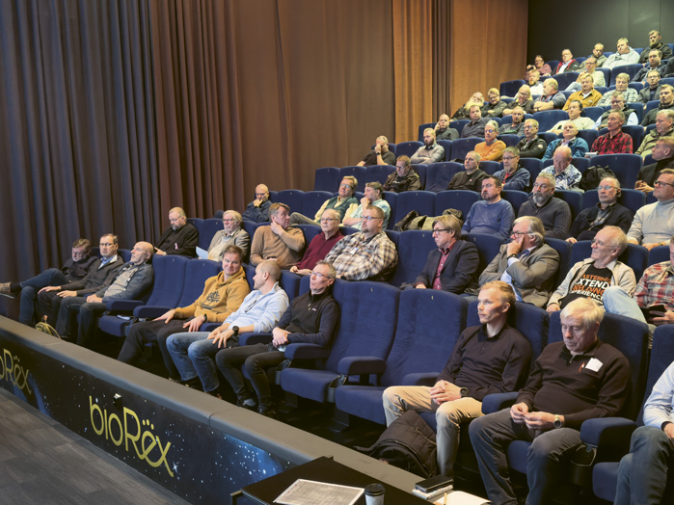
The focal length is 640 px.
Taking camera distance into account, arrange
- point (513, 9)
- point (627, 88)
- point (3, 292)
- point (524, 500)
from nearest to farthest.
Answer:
point (524, 500)
point (3, 292)
point (627, 88)
point (513, 9)

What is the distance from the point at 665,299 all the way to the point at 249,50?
18.5 feet

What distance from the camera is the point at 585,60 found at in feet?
25.9

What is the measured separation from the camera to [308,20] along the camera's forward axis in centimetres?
776

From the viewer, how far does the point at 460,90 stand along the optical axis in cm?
969

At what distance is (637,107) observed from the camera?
5.92 metres

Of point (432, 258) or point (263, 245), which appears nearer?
point (432, 258)

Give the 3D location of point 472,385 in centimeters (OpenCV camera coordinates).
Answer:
(55, 54, 258)

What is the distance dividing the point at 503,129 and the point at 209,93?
10.1 ft

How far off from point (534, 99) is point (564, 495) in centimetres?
684

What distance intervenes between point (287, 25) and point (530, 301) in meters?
5.50

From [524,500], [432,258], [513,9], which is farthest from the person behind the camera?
[513,9]

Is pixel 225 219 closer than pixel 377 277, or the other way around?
pixel 377 277

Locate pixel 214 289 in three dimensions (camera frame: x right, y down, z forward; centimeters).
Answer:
(-77, 24, 417)

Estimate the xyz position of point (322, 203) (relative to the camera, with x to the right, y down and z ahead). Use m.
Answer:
(-0.12, -0.44, 5.84)

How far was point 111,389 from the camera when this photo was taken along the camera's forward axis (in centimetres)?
288

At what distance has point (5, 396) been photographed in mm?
3991

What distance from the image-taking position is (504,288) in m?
2.61

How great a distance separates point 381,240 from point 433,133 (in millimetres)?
2609

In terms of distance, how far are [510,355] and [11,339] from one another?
289 centimetres

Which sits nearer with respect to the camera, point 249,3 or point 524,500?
point 524,500

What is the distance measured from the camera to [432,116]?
934 cm

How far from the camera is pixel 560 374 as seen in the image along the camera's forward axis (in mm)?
2297
